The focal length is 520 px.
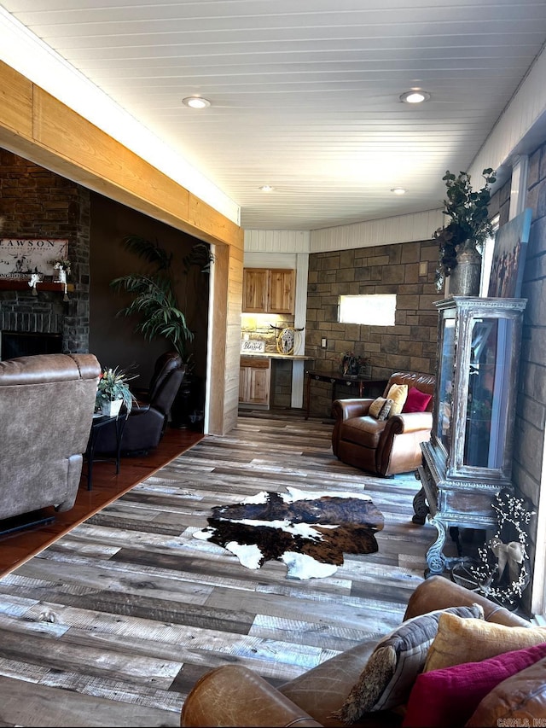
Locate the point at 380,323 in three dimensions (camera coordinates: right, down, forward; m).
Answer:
(1.49, -0.56, 7.24)

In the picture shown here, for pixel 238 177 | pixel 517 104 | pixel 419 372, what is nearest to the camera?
pixel 517 104

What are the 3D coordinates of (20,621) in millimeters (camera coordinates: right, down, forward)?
(-1158, 1180, 2385)

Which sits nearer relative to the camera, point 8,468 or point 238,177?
point 8,468

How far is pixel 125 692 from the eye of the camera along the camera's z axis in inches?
77.4

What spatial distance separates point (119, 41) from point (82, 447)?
242 cm

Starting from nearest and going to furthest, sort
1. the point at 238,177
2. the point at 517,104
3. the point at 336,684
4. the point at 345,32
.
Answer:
the point at 336,684 < the point at 345,32 < the point at 517,104 < the point at 238,177

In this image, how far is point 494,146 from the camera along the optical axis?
3543 mm

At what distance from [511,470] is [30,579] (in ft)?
8.77

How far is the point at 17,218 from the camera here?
6.94 m

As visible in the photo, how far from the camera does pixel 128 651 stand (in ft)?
7.26

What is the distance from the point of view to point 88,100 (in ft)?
10.3

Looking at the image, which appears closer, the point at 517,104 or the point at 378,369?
the point at 517,104

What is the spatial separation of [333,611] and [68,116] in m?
2.98

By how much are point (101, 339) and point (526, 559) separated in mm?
6336

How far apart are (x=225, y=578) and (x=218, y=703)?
186cm

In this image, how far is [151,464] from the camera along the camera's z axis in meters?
5.00

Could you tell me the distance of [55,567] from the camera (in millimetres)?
2904

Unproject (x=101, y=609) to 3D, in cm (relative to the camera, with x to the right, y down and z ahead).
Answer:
(-83, 119, 252)

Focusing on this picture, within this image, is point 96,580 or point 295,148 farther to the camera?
point 295,148

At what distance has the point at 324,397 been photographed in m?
8.02

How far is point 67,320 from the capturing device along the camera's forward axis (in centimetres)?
691

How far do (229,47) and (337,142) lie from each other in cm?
156
